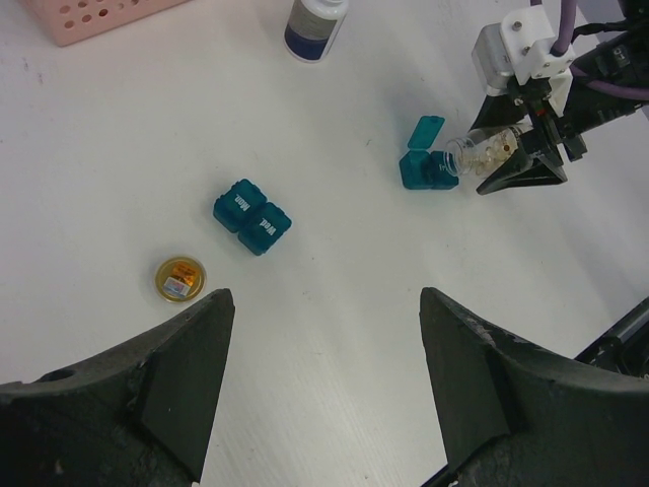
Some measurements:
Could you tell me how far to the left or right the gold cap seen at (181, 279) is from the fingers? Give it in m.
0.111 m left, more or less.
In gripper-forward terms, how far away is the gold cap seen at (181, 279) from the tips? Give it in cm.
Around 9.2 cm to go.
